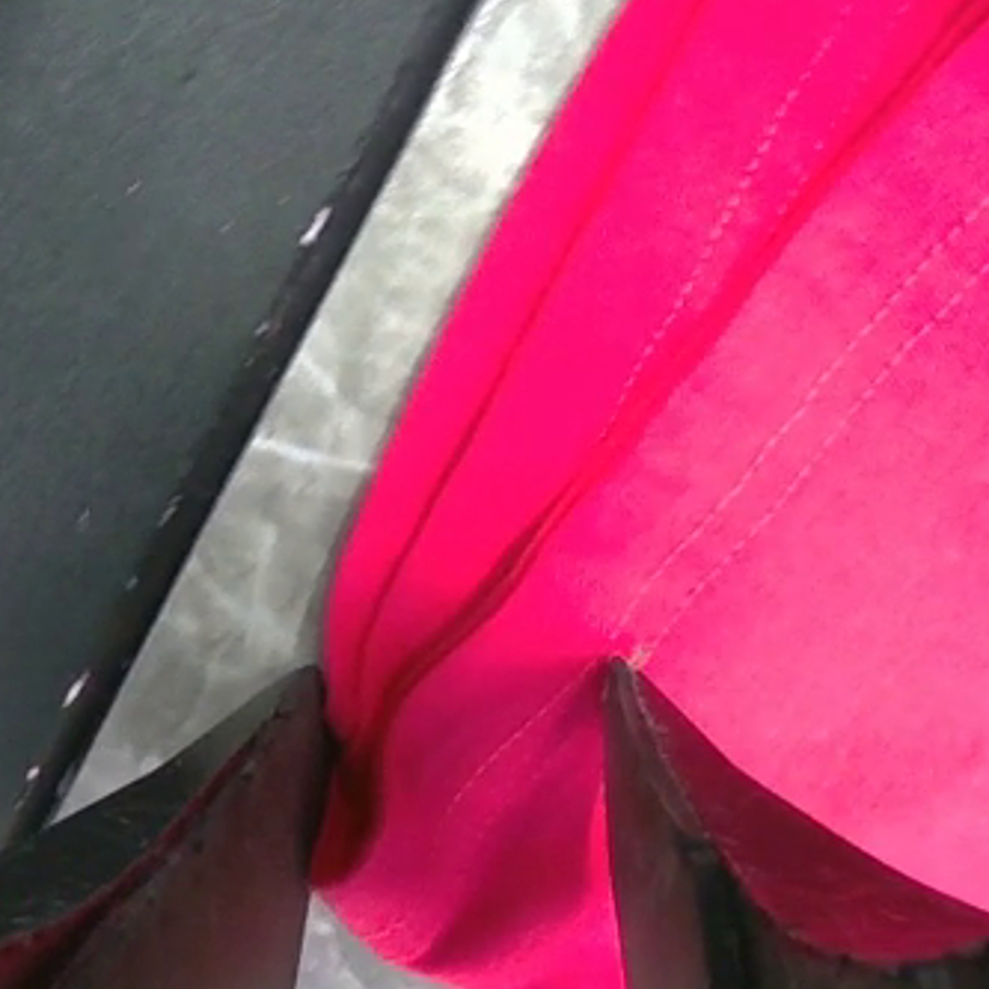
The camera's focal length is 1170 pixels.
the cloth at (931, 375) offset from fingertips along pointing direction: 31 mm.
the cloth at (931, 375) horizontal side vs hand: Right.
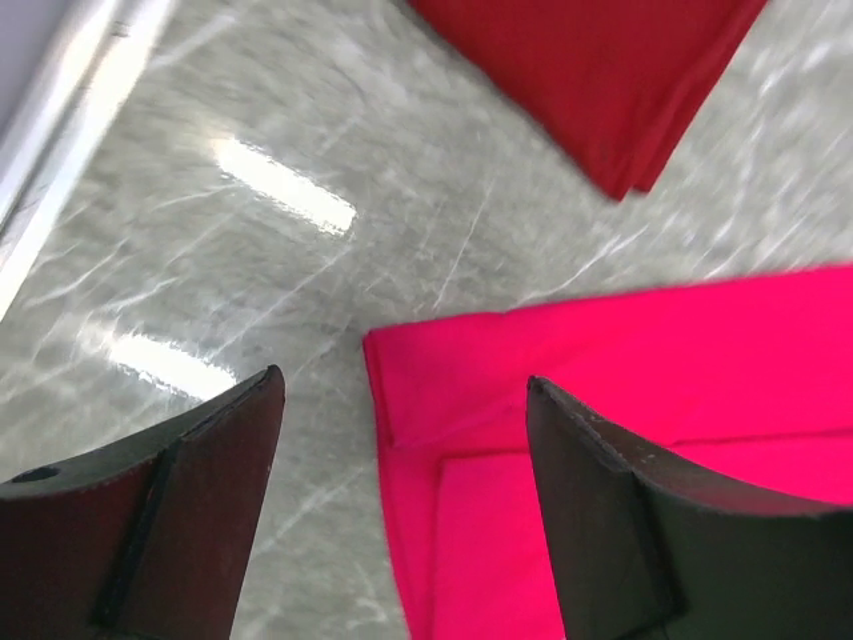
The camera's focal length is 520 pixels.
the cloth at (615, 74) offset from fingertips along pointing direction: 221 mm.
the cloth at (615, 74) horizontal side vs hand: Right.
